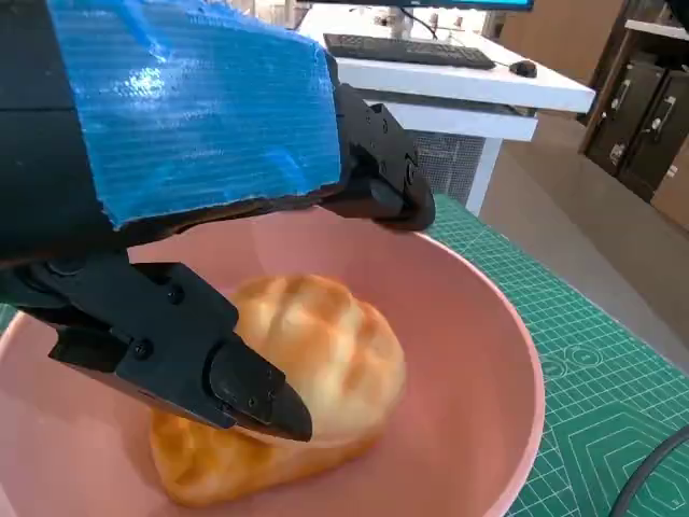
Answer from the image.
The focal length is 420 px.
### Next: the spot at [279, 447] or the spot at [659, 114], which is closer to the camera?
Closer: the spot at [279, 447]

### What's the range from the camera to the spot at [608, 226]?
230.7cm.

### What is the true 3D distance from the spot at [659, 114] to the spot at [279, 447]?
About 315.6cm.

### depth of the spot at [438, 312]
It's about 22.6cm away.

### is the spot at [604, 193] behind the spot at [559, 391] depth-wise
yes

